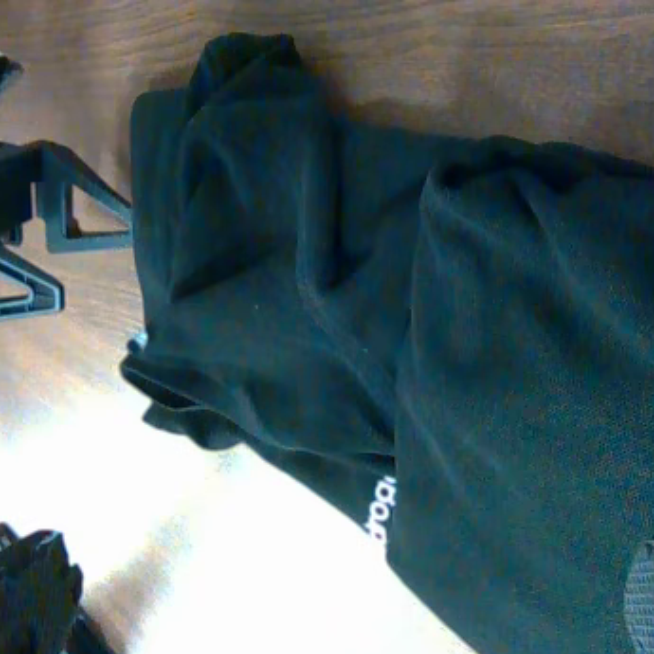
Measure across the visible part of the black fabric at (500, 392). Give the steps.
Actual span: about 16.3 cm
Endpoints: (440, 616), (568, 146)
Apparent span = sqrt((568 - 440)^2 + (616 - 146)^2) = 487 px
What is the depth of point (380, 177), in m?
0.214
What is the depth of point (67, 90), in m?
0.425
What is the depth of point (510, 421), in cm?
17.6
